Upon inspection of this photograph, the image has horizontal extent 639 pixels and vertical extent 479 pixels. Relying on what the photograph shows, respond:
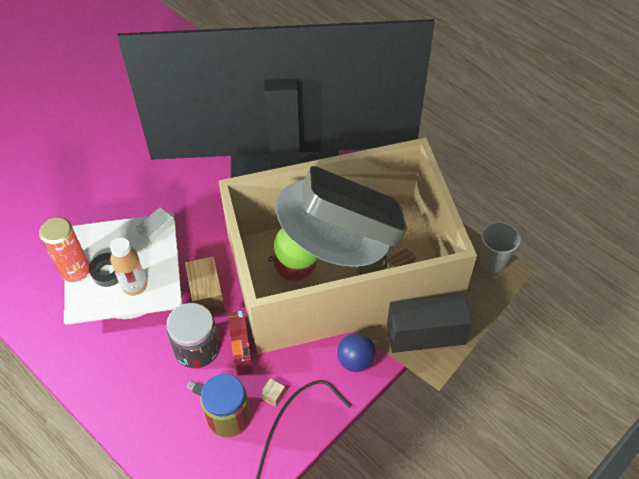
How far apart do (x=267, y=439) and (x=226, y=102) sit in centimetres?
58.5

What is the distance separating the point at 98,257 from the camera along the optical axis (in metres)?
1.486

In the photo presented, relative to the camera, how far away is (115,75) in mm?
1851

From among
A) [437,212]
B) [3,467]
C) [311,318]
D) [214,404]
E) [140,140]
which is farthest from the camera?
[3,467]

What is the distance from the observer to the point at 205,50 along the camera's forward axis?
4.582ft

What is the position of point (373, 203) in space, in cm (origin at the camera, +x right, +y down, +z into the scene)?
(9.6, -6.4, 150.1)

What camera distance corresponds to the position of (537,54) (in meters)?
2.720

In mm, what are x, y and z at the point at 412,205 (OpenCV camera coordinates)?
(181, -67, 1656)

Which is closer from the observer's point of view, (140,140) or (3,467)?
(140,140)

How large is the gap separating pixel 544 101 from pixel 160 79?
1.517 meters

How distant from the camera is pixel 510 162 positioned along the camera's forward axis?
2.483 m

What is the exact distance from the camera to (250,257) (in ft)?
5.221

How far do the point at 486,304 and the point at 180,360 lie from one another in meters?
0.553

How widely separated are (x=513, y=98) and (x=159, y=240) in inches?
57.85

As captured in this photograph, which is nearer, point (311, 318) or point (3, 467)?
point (311, 318)

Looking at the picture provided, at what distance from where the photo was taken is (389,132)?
1.599 meters

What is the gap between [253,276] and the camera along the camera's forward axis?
1.569 m
